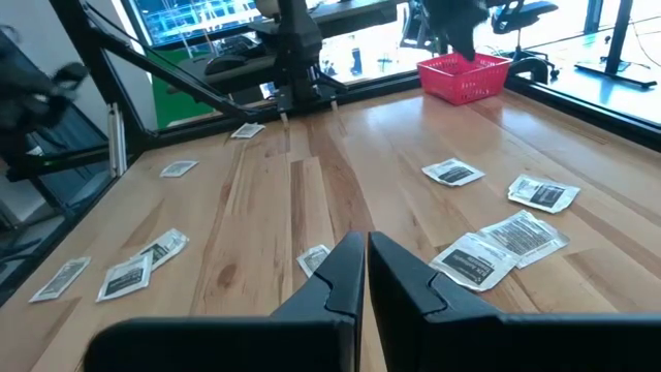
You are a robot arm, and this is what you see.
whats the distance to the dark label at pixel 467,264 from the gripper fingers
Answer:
approx. 20.0 cm
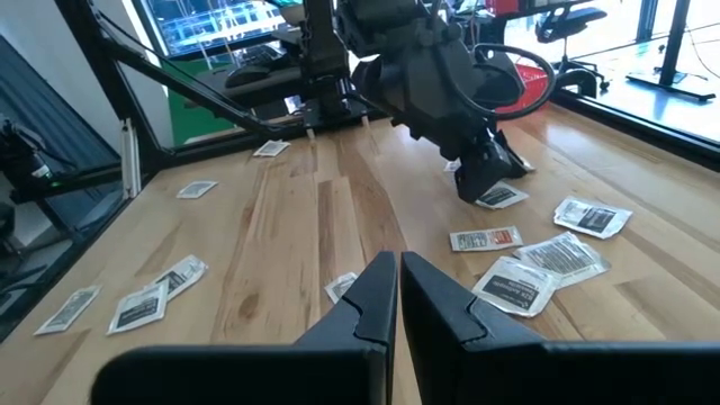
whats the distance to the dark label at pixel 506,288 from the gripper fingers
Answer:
approx. 20.5 cm
